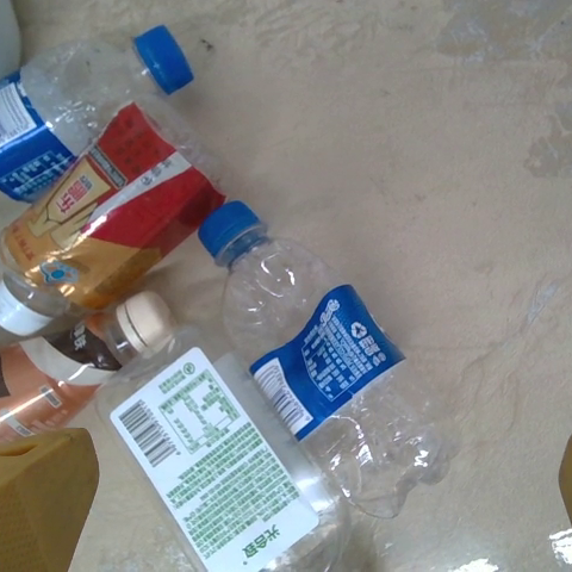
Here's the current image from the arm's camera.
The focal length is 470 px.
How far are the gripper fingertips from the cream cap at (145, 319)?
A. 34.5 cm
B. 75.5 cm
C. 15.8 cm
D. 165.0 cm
C
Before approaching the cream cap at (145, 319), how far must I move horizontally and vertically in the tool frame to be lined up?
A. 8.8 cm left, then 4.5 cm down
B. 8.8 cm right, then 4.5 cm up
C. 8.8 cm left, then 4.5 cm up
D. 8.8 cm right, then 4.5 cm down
A
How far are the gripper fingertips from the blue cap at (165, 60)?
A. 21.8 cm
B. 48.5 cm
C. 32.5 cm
A
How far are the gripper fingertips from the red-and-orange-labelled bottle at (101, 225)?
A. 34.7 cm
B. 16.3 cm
B
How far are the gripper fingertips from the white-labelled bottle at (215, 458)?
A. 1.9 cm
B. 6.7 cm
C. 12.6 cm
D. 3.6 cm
C
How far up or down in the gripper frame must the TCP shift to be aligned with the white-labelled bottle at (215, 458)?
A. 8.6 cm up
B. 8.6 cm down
B
